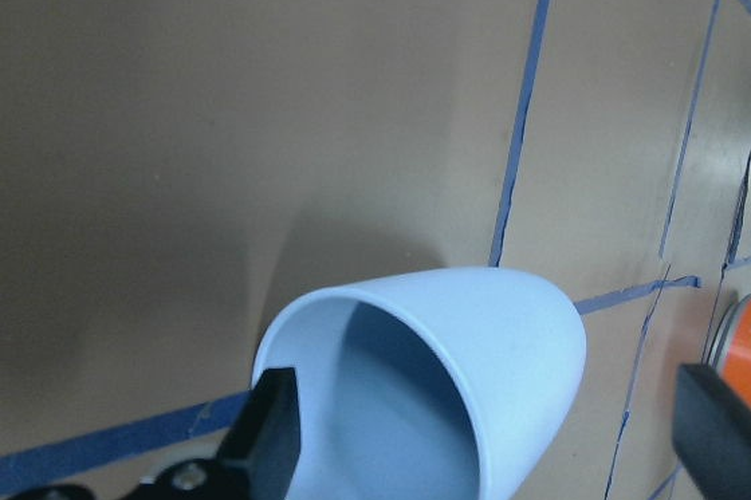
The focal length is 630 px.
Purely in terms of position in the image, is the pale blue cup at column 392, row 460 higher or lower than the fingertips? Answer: Lower
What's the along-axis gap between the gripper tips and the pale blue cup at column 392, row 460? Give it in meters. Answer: 0.032 meters
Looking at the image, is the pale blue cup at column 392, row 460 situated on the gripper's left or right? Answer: Left
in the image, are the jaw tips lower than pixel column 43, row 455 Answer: No
